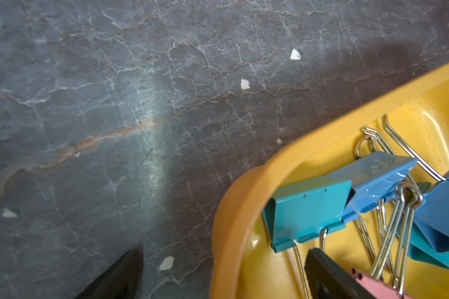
Query: Would the blue clip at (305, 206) be too wide for fingers opened to 70 millimetres? Answer in JSON.
Result: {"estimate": false}
Query: Should the blue clip go left or right if it is to be horizontally centred in this photo? Answer in JSON.
Result: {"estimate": "left"}
